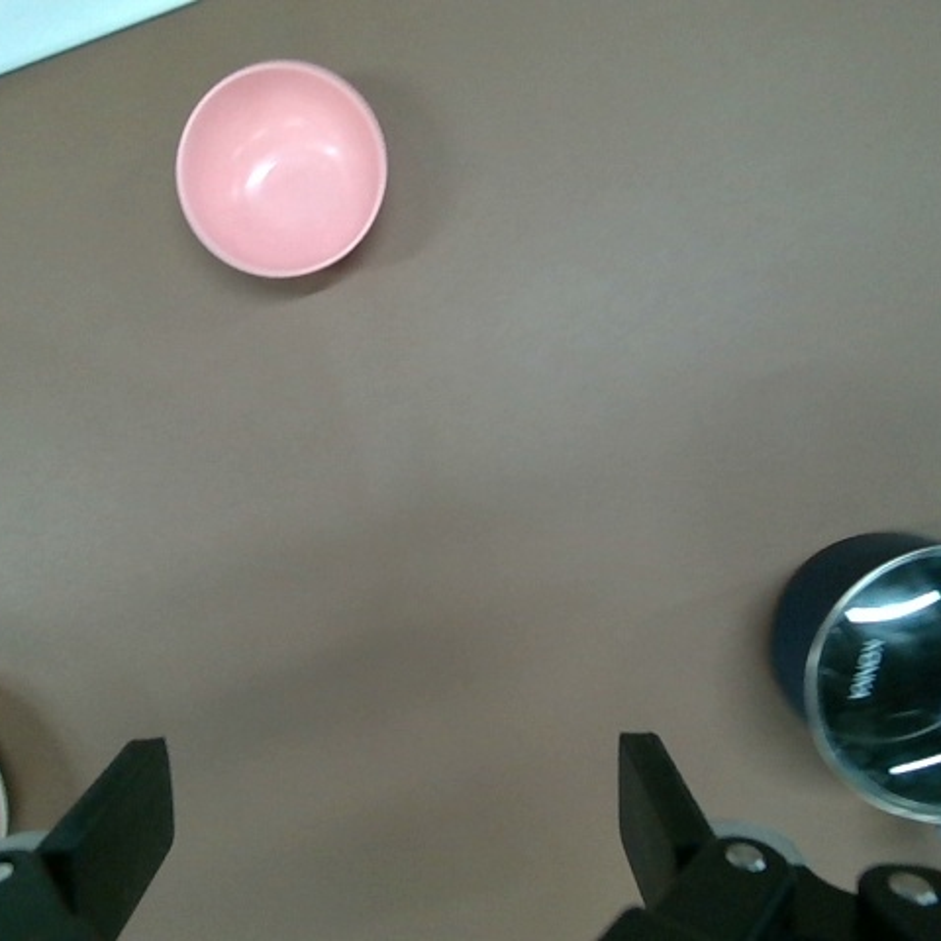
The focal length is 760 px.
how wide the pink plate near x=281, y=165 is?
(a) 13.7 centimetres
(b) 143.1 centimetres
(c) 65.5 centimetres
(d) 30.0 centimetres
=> (a) 13.7 centimetres
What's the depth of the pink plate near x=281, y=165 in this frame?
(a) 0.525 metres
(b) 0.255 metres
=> (a) 0.525 metres
